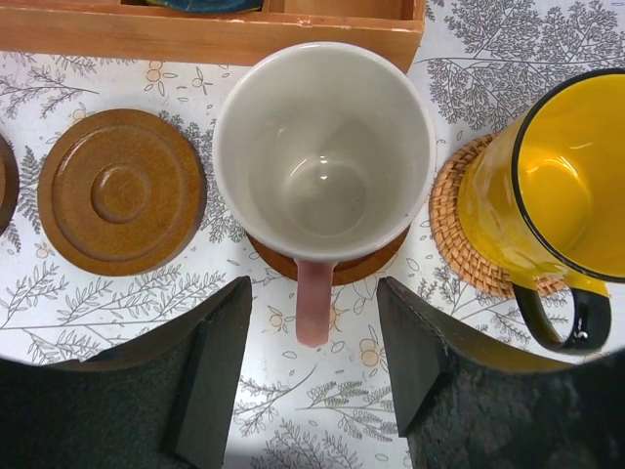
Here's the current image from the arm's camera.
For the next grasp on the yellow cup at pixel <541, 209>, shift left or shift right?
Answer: That's right.
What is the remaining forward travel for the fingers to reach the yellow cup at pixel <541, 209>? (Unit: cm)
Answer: About 8.0 cm, forward only.
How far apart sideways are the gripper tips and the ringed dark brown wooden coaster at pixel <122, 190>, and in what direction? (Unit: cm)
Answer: Something like 12.6 cm to the left.
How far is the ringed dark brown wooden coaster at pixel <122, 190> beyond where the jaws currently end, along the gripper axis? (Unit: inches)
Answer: 4.0 in.
